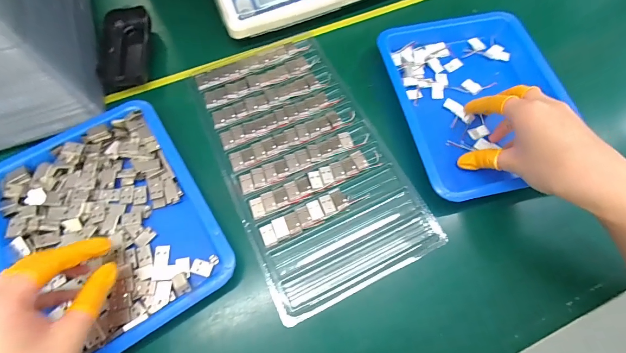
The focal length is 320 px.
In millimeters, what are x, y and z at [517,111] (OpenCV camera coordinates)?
(172, -54, 265)

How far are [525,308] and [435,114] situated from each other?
0.661 ft

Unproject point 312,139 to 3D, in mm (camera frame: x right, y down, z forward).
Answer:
(-1, -39, 333)

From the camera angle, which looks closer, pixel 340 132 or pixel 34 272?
pixel 34 272

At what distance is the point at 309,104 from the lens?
0.35 metres

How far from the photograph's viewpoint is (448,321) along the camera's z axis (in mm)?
272

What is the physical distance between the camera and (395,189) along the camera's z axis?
31.2 centimetres

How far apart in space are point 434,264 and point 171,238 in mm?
244

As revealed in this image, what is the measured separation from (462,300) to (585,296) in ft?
0.35

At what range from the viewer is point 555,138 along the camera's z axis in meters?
0.24

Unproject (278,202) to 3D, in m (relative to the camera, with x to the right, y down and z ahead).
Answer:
(-0.034, 0.025, 0.304)

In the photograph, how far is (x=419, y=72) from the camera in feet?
1.19

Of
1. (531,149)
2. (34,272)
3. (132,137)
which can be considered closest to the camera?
(34,272)

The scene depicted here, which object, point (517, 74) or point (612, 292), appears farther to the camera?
point (517, 74)

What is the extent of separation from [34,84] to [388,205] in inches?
13.78

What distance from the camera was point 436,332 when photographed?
0.878ft

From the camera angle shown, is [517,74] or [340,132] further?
[517,74]

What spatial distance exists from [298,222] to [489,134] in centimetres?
22.2

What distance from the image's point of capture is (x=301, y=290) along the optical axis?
10.92 inches

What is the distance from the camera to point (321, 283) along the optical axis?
28.2cm

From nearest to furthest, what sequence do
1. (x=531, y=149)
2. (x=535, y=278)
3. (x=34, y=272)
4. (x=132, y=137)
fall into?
(x=34, y=272) < (x=531, y=149) < (x=535, y=278) < (x=132, y=137)

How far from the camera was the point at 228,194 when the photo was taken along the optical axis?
315mm

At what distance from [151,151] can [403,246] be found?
0.852 ft
